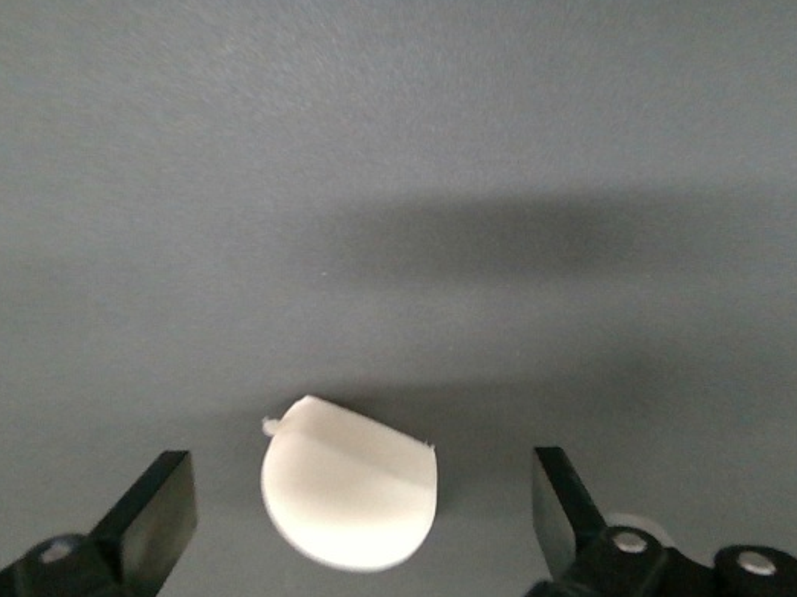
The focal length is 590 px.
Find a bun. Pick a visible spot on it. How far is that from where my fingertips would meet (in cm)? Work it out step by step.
Where the fingertips would meet: pixel (366, 488), depth ≈ 16.4 cm
Bun: pixel (354, 503), depth ≈ 20.0 cm
Forward = object depth − fingertip depth = 20.0 − 16.4 = 3.6 cm
Right of the fingertips ≈ -0.6 cm
Down from the fingertips ≈ 1.9 cm
Total distance = √(forward² + right² + down²) = √(3.6² + (-0.6)² + 1.9²) = 4.1 cm
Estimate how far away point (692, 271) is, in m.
0.213
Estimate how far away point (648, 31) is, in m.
0.198
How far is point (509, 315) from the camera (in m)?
0.218
